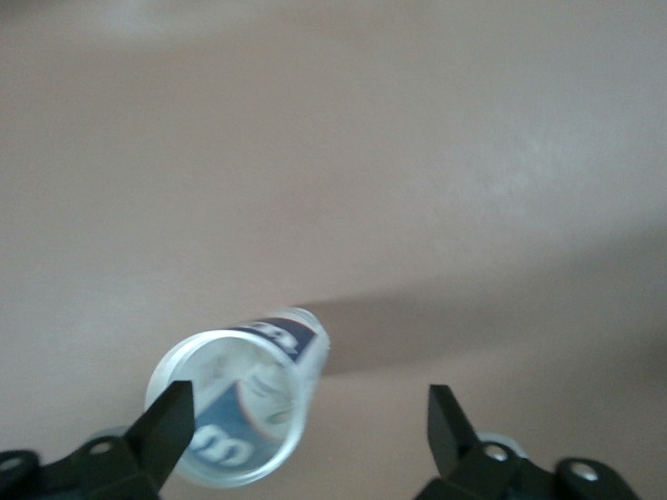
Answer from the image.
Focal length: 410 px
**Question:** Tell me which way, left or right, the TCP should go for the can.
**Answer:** Left.

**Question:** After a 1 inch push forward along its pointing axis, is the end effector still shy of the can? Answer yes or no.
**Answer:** Yes.

